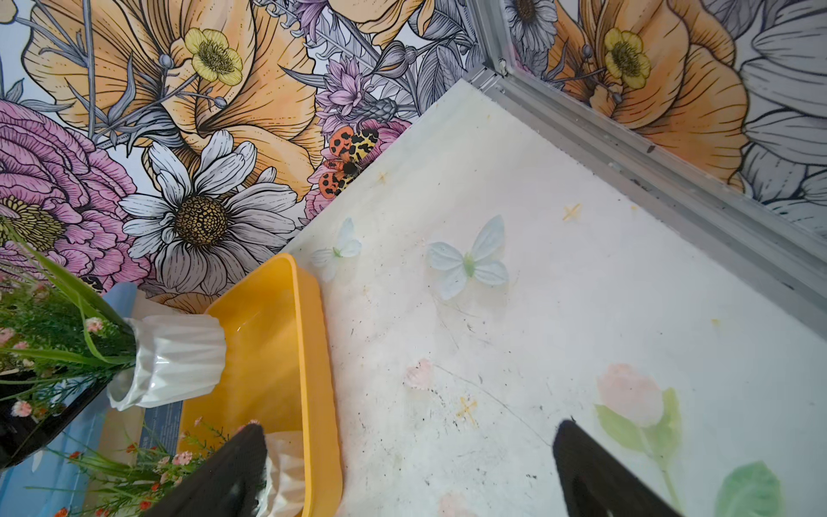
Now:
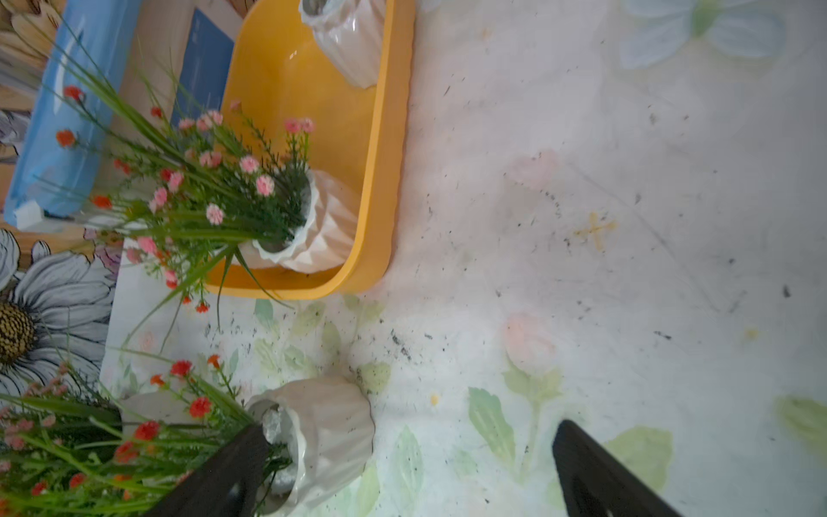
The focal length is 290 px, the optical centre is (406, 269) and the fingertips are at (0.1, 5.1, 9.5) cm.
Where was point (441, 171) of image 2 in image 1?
[362, 392]
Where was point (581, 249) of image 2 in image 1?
[464, 426]
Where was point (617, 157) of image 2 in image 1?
[461, 355]
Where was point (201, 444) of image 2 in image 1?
out of view
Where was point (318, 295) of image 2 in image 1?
out of view
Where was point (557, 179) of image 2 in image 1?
[434, 378]
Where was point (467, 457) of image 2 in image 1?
out of view
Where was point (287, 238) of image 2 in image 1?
[254, 505]
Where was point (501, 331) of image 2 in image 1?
[438, 515]
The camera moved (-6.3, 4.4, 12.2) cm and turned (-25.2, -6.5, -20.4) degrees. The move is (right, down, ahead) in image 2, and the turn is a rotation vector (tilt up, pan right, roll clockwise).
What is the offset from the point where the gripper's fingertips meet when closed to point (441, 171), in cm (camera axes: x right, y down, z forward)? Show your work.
Same point in image 1: (362, 392)
Lens distortion: small, but non-square pixels can throw off triangulation
Estimated depth: about 27.6 cm
Right of the camera: about 3.4 cm
Down from the camera: about -8.7 cm
From the fingertips = (right, down, depth) - fingertips = (3.4, -8.7, 27.6) - (0.1, 5.1, 9.5) = (3.3, -13.8, 18.1) cm
Would the fingertips close on that exact spot? no
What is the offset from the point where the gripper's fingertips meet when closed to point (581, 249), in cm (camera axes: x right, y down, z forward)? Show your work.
Same point in image 1: (464, 426)
Lens distortion: small
With the camera's turn undone = (464, 426) rotated by (25.2, 6.5, 20.4) degrees = (458, 303)
Disparity in x = 458 - 581 = -123 px
Pixels from centre = 458 - 406 = 52 px
Depth = (focal length * move right - pixels from centre * move ahead) / disparity = (290 * (-6.3) - 52 * 12.2) / (-123) = (-1827 - 634.4) / (-123) = -2461.4 / (-123) = 20.0 cm
Right of the camera = (x - centre x) * depth / focal length = (581 - 406) * 20.0 / 290 = 12.1 cm
Down from the camera = (y - centre y) * depth / focal length = (249 - 269) * 20.0 / 290 = -1.4 cm
From the fingertips = (right, down, depth) - fingertips = (12.1, -1.4, 20.0) - (0.1, 5.1, 9.5) = (12.0, -6.5, 10.5) cm
Would the fingertips close on that exact spot? no
